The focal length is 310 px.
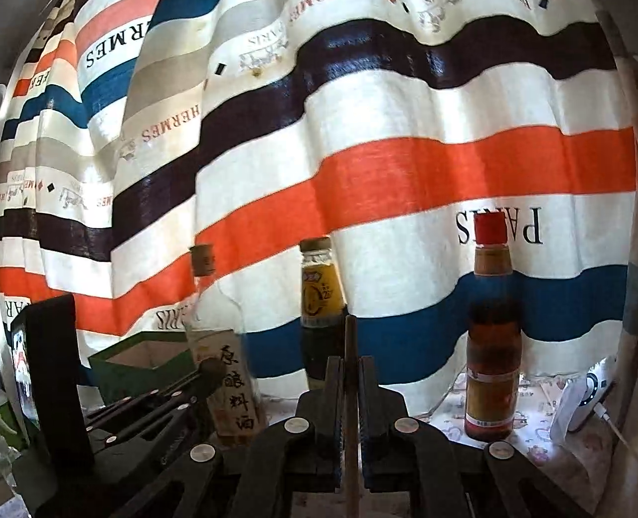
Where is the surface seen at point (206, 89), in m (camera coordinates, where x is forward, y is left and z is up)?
(0.326, 0.146, 0.214)

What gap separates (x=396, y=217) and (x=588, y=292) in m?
0.210

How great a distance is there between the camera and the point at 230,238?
341 mm

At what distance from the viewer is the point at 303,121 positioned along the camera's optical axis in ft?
0.963

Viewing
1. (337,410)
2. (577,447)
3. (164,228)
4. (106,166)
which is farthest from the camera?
(106,166)

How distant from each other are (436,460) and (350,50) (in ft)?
0.952

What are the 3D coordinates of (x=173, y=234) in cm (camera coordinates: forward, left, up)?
(39.3, 20.4, 3.7)

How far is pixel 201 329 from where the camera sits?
0.319 metres

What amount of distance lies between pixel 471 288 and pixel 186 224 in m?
0.366

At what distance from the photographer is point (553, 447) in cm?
21.3

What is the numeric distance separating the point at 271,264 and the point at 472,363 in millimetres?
245

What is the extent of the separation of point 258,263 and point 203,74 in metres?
0.287

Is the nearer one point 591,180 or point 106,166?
point 591,180

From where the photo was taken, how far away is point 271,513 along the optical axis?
0.044m

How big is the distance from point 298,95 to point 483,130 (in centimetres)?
19.2

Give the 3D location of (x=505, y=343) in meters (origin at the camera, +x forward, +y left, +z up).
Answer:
(0.261, -0.189, -0.084)

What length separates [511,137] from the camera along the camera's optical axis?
0.228m

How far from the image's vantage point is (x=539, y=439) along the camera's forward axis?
0.232 meters

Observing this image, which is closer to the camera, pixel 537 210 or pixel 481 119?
pixel 537 210

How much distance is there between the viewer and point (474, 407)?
0.901 ft

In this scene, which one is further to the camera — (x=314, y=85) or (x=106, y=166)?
(x=106, y=166)

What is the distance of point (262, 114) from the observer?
0.315m

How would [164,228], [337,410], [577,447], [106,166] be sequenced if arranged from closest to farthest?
1. [337,410]
2. [577,447]
3. [164,228]
4. [106,166]
